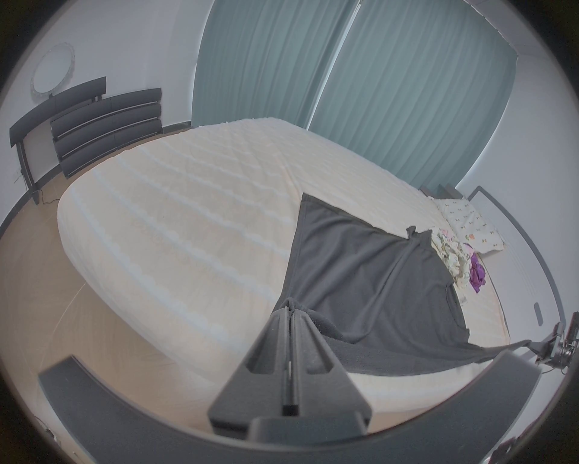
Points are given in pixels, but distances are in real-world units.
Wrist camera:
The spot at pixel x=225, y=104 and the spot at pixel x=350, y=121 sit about 141.9 cm from each other.
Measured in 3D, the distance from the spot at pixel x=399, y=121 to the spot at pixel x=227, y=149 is 158.1 cm.
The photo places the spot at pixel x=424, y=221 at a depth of 65.2 cm.
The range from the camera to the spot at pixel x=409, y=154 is 124.6 cm.
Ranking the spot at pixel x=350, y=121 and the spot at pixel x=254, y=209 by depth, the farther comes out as the spot at pixel x=350, y=121.
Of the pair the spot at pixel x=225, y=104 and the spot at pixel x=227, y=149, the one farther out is the spot at pixel x=225, y=104.
